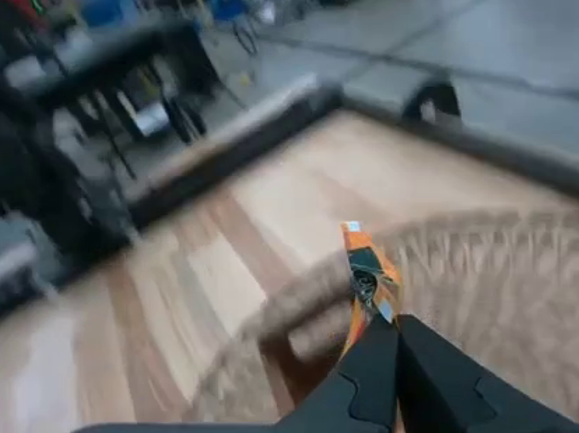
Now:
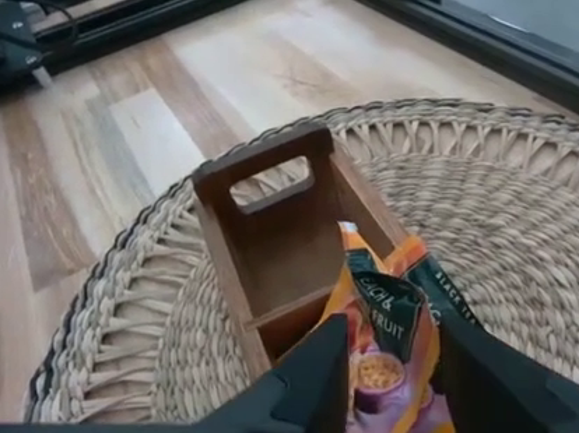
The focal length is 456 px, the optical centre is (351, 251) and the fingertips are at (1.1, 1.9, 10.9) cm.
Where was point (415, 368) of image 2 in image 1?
out of view
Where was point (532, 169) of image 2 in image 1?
[563, 273]
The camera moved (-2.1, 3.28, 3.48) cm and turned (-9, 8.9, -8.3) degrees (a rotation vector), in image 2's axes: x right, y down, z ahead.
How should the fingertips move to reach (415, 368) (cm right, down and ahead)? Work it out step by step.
Match in image 1: out of view, so can't triangulate
Depth by eye ~ 12.1 cm
Right of the camera = (x - centre x) * depth / focal length = (415 - 351) * 12.1 / 456 = 1.7 cm
Down from the camera = (y - centre y) * depth / focal length = (368 - 251) * 12.1 / 456 = 3.1 cm
Offset = (right, down, depth) - fingertips = (1.7, 3.1, 12.1) - (1.1, 1.9, 10.9) = (0.6, 1.2, 1.2) cm
Would the fingertips close on that exact spot? maybe
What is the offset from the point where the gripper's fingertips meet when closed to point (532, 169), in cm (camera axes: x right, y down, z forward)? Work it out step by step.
Match in image 1: (563, 273)
Lens distortion: small
Corrected for the turn = (563, 273) rotated by (9, -8.9, 8.3) degrees = (482, 226)
Parallax in y = 226 - 169 = 57 px
Pixels from centre = 226 - 251 = -25 px
Depth = (focal length * move down - pixels from centre * move ahead) / parallax = (456 * 3.28 - (-25) * 3.48) / 57 = (1495.68 - (-87)) / 57 = 1582.68 / 57 = 27.8 cm
Right of the camera = (x - centre x) * depth / focal length = (532 - 351) * 27.8 / 456 = 11.0 cm
Down from the camera = (y - centre y) * depth / focal length = (169 - 251) * 27.8 / 456 = -5.0 cm
Offset = (right, down, depth) - fingertips = (11.0, -5.0, 27.8) - (1.1, 1.9, 10.9) = (9.9, -6.9, 16.9) cm
Would the fingertips close on that exact spot? no
